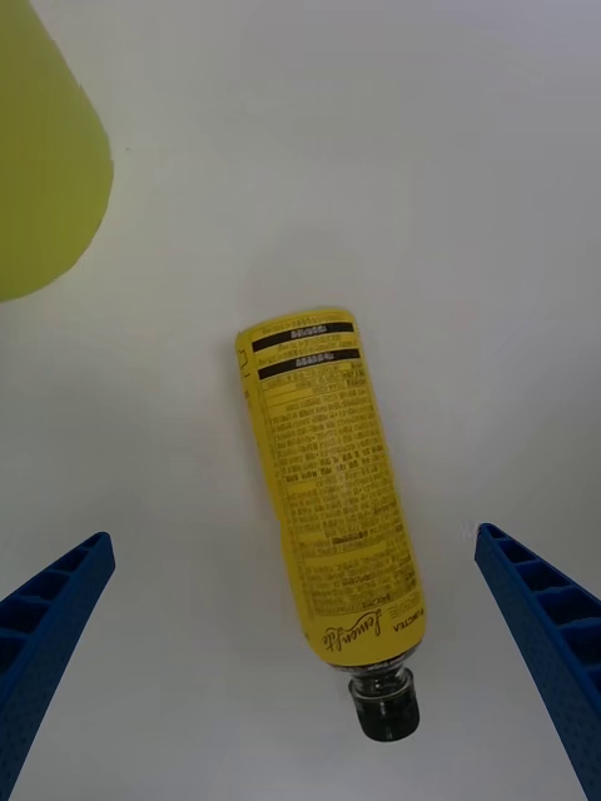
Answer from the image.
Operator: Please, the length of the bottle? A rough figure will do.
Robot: ~20cm
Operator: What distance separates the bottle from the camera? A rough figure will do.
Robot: ~22cm
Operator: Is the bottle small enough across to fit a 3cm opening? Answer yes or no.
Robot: No
